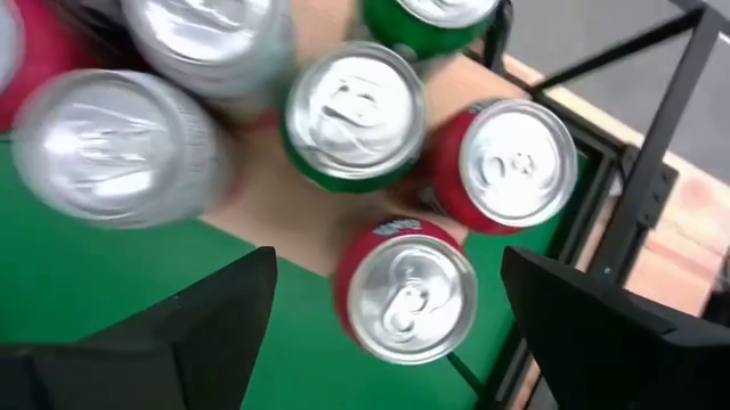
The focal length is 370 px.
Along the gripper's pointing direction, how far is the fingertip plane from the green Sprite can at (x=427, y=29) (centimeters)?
The green Sprite can at (x=427, y=29) is 7.0 centimeters ahead.
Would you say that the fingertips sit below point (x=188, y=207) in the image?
Yes.
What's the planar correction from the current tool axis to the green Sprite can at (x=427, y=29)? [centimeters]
To line the gripper up with the green Sprite can at (x=427, y=29) in its own frame, it should move 1.5 centimeters right and 7.0 centimeters up.
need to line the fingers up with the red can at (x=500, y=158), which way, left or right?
Confirmed: right.
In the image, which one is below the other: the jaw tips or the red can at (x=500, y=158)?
In the image, the jaw tips are below the red can at (x=500, y=158).
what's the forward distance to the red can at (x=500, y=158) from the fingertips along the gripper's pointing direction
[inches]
About 2.2 inches along the axis.
